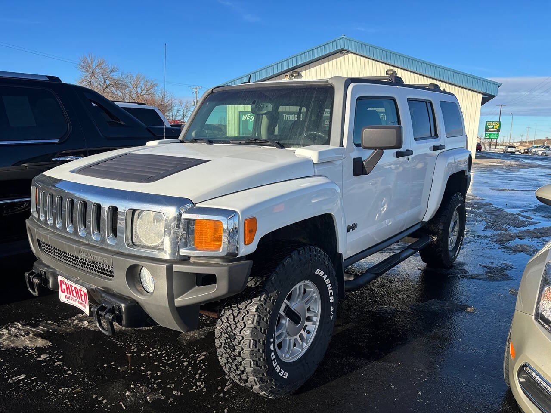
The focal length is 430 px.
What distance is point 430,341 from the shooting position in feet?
11.5

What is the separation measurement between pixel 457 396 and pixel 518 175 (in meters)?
20.1

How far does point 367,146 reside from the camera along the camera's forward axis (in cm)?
312

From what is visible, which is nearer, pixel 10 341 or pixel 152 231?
pixel 152 231

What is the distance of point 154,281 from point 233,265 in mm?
415

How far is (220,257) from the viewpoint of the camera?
221 centimetres

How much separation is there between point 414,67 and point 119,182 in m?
24.9

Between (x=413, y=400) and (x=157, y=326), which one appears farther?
(x=157, y=326)

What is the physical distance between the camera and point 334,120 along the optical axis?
10.9 feet

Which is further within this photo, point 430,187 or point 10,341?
point 430,187

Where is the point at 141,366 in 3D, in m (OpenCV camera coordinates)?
(-0.95, 1.13, 3.05)

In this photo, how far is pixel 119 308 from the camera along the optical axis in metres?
2.31

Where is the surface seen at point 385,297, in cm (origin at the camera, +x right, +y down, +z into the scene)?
(114, 94, 448)

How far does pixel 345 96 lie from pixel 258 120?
0.77 meters

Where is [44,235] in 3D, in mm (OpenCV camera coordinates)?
(-1486, 184, 2770)

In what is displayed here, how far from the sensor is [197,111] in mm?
4309

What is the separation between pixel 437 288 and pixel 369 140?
2.43m

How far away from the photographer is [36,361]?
122 inches

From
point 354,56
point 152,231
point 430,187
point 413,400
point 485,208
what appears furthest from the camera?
point 354,56

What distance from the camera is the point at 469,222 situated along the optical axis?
834 centimetres

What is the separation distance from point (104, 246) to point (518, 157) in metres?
47.5

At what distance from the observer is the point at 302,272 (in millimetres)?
2592

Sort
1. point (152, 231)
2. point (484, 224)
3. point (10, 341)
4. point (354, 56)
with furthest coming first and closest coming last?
1. point (354, 56)
2. point (484, 224)
3. point (10, 341)
4. point (152, 231)
